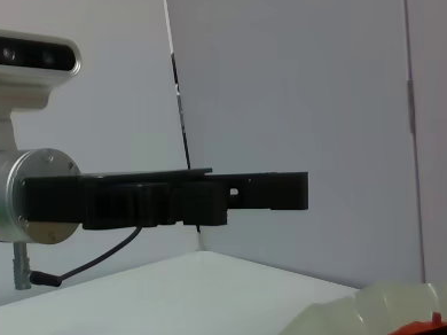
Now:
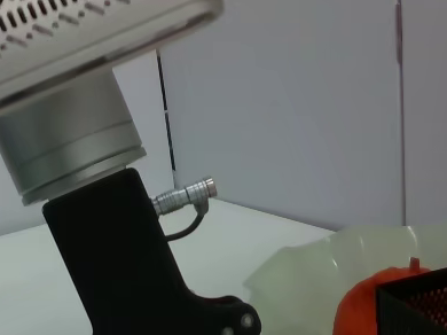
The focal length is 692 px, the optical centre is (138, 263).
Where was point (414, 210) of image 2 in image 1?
[432, 267]
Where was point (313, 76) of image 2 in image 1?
[331, 144]
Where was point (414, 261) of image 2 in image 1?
[436, 315]
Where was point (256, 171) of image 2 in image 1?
[278, 231]
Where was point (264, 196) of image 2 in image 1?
[287, 255]
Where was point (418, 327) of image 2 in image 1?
out of view
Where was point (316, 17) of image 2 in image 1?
[333, 91]
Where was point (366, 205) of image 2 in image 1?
[386, 263]
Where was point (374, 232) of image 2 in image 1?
[396, 288]
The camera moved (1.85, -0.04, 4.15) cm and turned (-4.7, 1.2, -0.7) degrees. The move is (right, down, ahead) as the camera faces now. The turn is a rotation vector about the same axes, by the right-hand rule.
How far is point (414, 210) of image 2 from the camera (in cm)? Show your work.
Same point in image 1: (432, 267)
Lens distortion: small
Without the rotation = (432, 267) rotated by (4.7, -1.2, 0.7) degrees = (416, 214)
Shift in y = 214 - 210 = 4 px, too small to triangulate
Estimated depth ≈ 61.7 cm
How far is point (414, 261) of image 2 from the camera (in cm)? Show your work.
Same point in image 1: (436, 315)
Lens distortion: small
Without the rotation = (436, 315) rotated by (4.7, -1.2, 0.7) degrees = (418, 261)
Shift in x = 418 - 414 = 4 px, too small to triangulate
Estimated depth ≈ 40.0 cm
